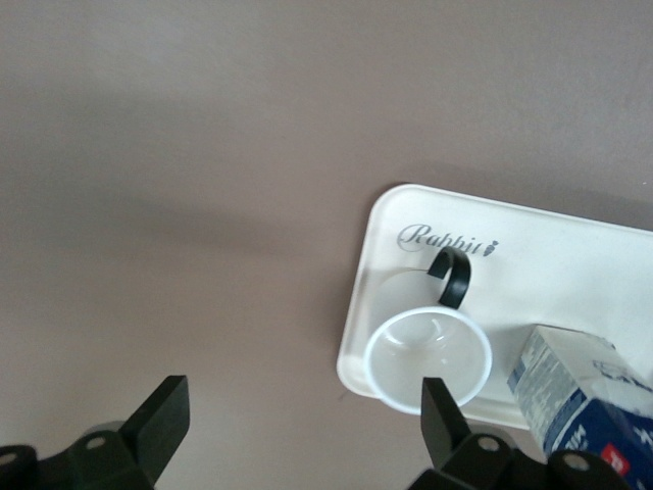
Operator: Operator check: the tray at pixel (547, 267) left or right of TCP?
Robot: right
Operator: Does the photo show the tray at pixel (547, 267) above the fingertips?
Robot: yes
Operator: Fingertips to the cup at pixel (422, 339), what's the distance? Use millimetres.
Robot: 245
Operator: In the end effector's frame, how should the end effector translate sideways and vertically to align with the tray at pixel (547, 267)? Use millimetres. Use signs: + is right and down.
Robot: (205, -29)
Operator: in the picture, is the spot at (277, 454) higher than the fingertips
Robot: no
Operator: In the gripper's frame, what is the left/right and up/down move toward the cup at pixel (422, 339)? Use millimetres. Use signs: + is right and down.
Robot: (101, 45)
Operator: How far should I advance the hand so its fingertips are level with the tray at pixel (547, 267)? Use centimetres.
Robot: 19.2
